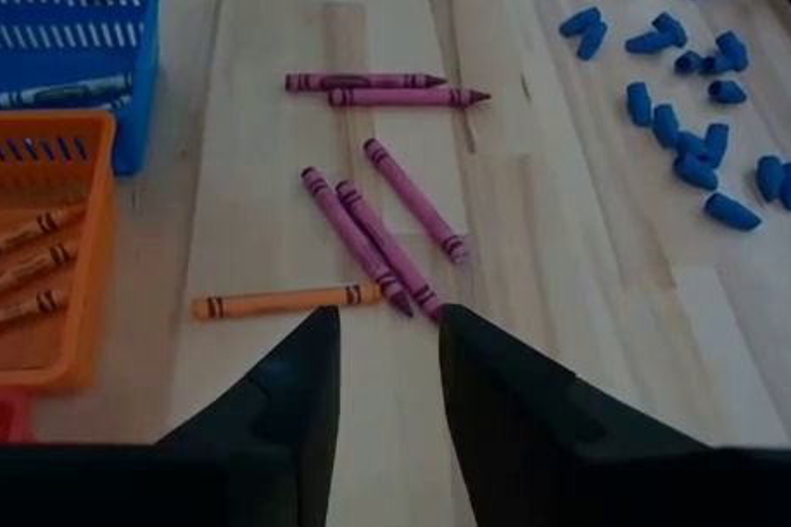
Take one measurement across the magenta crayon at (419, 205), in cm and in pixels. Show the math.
True size ≈ 8.0 cm
Opposite edges: (366, 142), (464, 259)
Apparent size = sqrt((464 - 366)^2 + (259 - 142)^2) = 153 px
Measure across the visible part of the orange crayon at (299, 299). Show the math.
True size ≈ 8.5 cm
Opposite edges: (192, 309), (381, 293)
Apparent size = sqrt((381 - 192)^2 + (309 - 293)^2) = 190 px
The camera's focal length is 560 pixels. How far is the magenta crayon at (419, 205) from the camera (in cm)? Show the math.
Distance = focal length * true size / apparent size = 560 * 8.0 / 153 = 29.3 cm
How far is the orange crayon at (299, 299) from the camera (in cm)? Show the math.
Distance = focal length * true size / apparent size = 560 * 8.5 / 190 = 25.1 cm
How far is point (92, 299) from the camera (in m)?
0.213
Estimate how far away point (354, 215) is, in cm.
27.6
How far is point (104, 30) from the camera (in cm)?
31.8
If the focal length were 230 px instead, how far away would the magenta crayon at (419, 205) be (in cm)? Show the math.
Distance = focal length * true size / apparent size = 230 * 8.0 / 153 = 12.0 cm
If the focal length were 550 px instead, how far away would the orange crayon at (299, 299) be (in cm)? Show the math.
Distance = focal length * true size / apparent size = 550 * 8.5 / 190 = 24.6 cm
